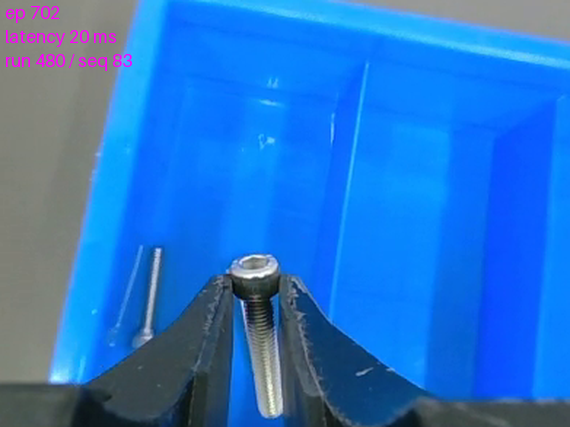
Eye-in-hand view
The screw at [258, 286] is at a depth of 14.5 centimetres.
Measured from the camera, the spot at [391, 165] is 28.8 centimetres away.
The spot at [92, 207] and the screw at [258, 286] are 8.0 centimetres apart.
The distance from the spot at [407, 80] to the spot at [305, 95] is 5.1 centimetres.
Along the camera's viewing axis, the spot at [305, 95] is 27.7 centimetres out.
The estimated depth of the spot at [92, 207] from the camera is 19.4 centimetres.
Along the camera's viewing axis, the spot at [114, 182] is 19.6 centimetres out.
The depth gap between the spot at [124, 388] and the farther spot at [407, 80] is 17.3 centimetres.
